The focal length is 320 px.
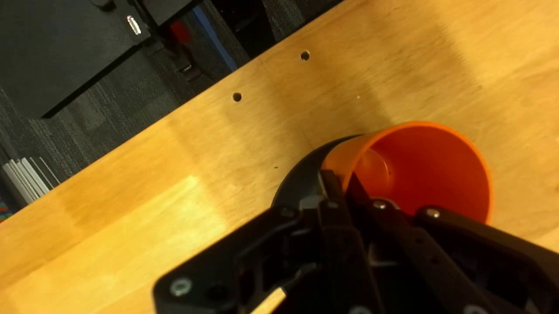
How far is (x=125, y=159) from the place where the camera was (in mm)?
356

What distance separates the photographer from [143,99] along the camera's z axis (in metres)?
1.12

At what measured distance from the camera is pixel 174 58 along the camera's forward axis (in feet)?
1.31

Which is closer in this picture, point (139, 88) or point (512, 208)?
point (512, 208)

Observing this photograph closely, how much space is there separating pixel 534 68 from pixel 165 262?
1.410ft

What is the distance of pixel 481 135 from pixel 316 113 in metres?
0.17

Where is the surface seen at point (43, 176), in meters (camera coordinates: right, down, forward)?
(-0.882, 0.069, 1.190)

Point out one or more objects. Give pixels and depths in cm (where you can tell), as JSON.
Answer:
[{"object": "bowl", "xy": [301, 181], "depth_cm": 26.9}, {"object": "cup", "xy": [440, 170]}]

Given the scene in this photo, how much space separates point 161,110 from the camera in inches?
44.14

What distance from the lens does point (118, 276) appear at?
14.46 inches

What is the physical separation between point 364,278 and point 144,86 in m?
1.19

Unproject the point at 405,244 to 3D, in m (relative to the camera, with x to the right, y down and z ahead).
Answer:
(0.037, 0.026, 0.095)

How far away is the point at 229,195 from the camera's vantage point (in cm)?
34.7

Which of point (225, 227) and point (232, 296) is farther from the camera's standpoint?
point (225, 227)

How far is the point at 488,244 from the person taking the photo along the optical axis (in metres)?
0.10

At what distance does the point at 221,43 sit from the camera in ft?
3.52

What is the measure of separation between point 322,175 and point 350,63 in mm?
202

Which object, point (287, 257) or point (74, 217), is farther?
point (74, 217)
